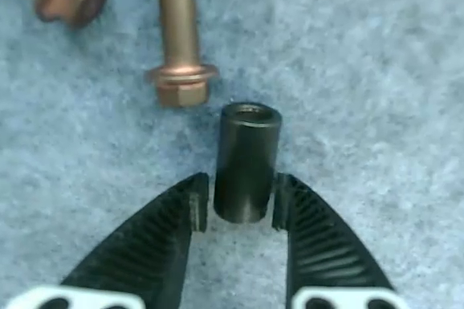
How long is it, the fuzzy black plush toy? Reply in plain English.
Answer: I can't find the fuzzy black plush toy in this picture.
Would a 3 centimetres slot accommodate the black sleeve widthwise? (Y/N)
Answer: Y
